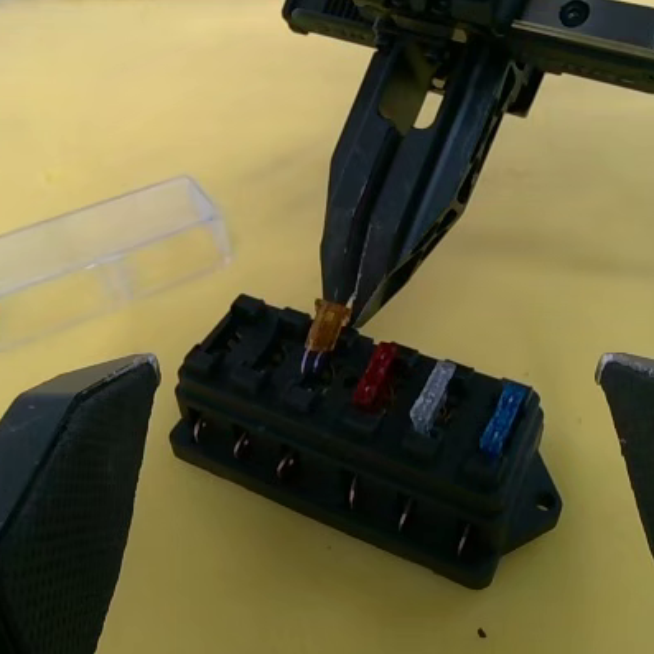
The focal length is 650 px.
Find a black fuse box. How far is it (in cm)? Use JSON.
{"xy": [434, 498], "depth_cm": 15.8}
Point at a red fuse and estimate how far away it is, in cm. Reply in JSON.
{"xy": [371, 396], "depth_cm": 16.7}
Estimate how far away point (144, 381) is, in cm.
9.7
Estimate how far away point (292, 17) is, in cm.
19.1
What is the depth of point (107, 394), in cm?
8.2
